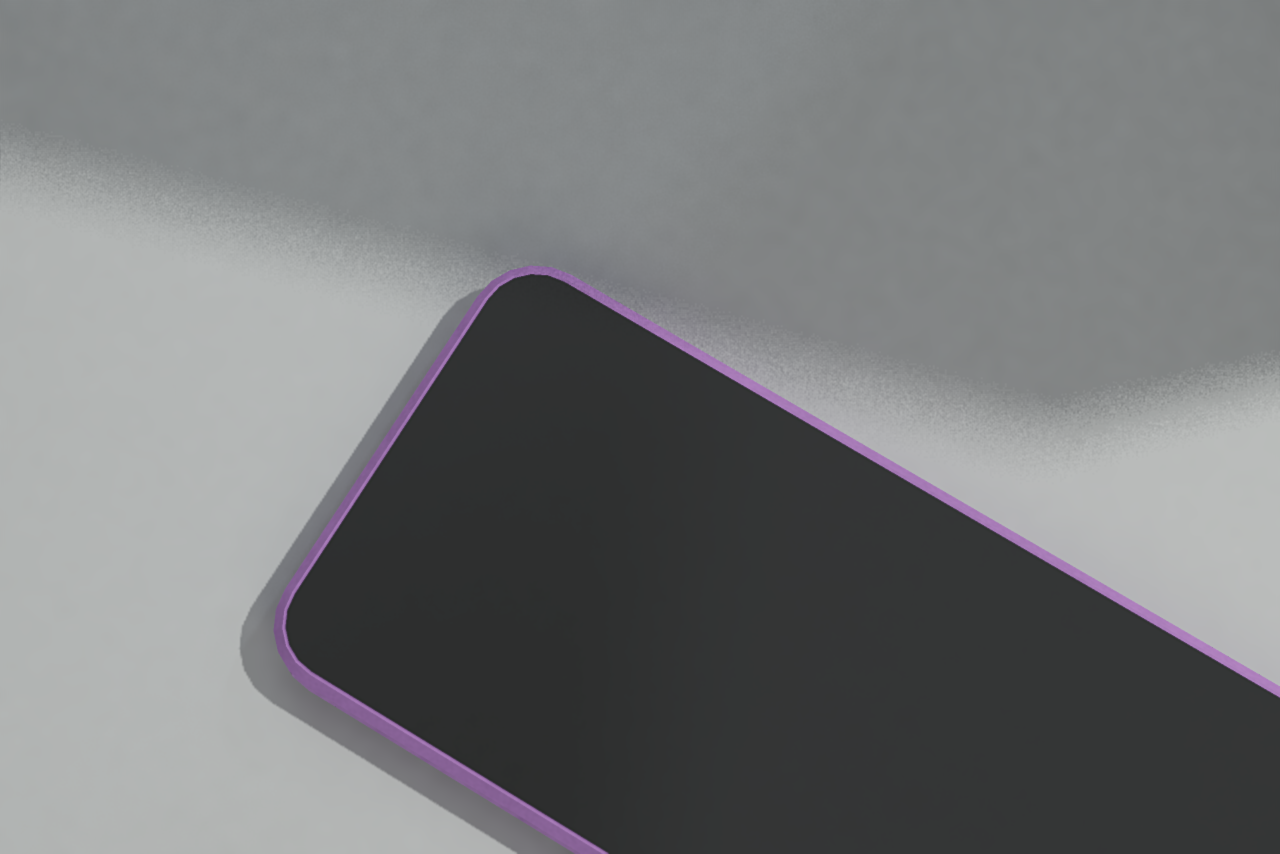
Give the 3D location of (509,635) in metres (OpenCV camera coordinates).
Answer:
(-0.020, 0.031, 0.397)

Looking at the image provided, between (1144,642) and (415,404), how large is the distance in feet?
0.39

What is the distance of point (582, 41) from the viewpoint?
1.419 feet

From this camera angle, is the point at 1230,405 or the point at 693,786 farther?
the point at 1230,405

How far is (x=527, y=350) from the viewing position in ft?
1.34

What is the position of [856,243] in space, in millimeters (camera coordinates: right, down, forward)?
(35, -30, 424)

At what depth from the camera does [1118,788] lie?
39.2cm

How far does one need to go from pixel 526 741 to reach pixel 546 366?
0.06 meters

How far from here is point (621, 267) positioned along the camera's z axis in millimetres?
422

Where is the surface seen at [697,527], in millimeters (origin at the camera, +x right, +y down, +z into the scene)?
(9, 15, 402)

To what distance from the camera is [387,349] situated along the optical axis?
16.44 inches

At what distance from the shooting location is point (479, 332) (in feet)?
1.34

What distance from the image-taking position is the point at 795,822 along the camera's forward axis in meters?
0.39

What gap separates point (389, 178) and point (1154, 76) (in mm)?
127

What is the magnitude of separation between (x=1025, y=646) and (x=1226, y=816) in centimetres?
3.9

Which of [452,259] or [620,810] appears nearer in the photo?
[620,810]

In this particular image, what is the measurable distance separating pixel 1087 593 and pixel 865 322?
2.22 inches

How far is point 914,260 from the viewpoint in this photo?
423 millimetres

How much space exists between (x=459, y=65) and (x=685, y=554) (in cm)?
9.2

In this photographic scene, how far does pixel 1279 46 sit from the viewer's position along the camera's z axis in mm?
434
